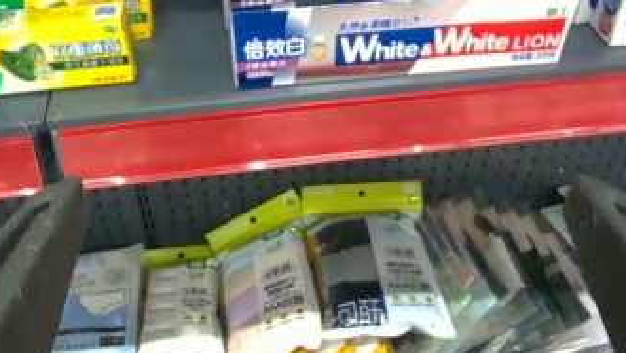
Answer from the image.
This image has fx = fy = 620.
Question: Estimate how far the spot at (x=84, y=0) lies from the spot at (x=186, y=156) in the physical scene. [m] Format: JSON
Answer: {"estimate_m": 0.14}

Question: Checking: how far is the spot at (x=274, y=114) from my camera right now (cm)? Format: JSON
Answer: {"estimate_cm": 40}

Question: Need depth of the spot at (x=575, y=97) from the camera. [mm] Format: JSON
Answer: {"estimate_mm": 437}

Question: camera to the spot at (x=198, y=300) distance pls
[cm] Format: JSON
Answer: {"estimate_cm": 74}

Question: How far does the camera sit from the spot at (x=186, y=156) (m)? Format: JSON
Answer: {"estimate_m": 0.40}

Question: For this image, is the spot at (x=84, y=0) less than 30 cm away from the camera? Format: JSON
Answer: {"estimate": false}

